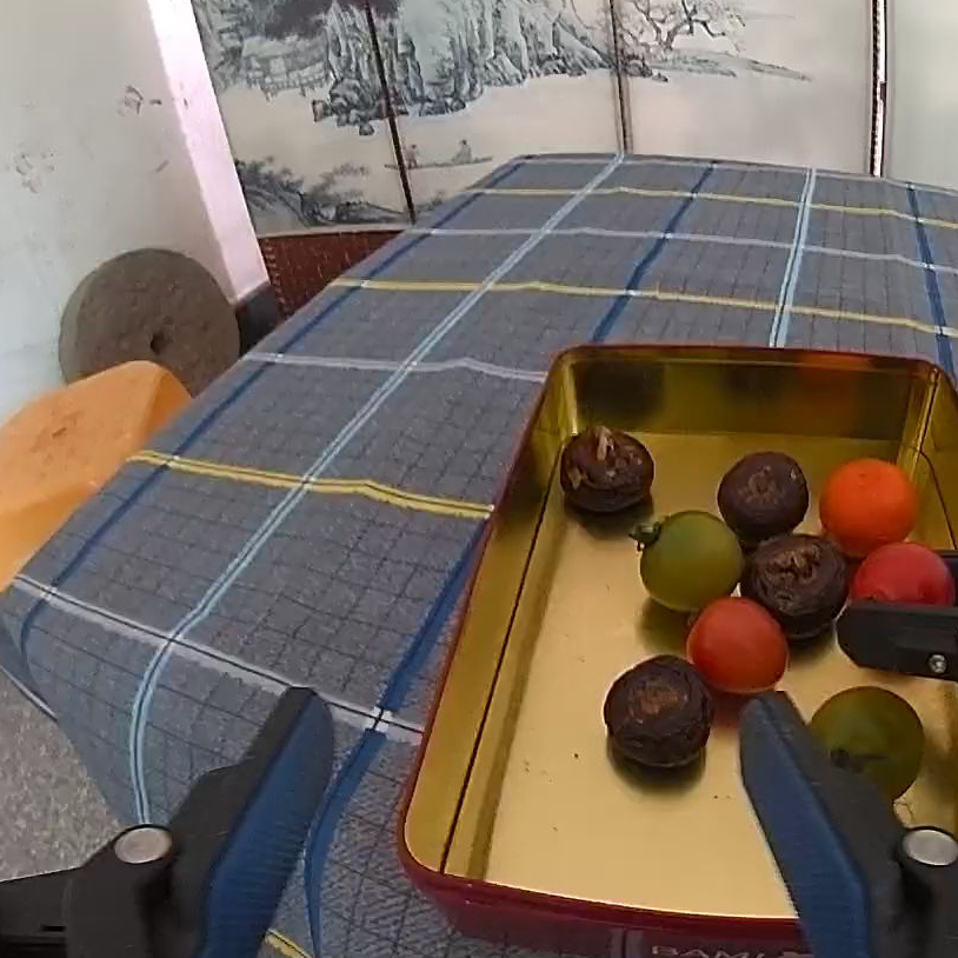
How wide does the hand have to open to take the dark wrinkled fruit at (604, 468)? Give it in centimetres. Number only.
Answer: 4
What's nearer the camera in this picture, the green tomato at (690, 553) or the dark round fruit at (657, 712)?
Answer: dark round fruit
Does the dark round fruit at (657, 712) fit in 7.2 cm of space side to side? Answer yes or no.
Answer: yes
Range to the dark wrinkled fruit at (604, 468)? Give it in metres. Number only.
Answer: 0.29
